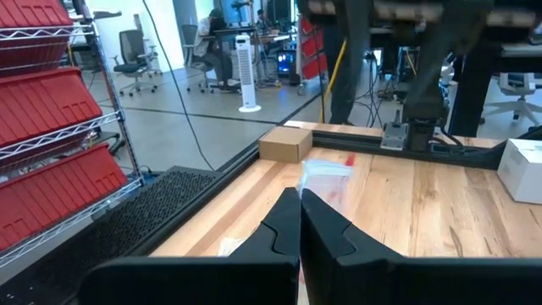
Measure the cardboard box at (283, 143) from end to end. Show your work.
Physical size ~ 13.7 cm
Endpoints: (259, 141), (311, 147)
Size in pixels = sqrt((311 - 259)**2 + (147 - 141)**2) = 52 px
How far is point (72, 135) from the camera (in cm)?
103.0
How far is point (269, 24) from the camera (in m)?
4.639
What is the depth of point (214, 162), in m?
2.380
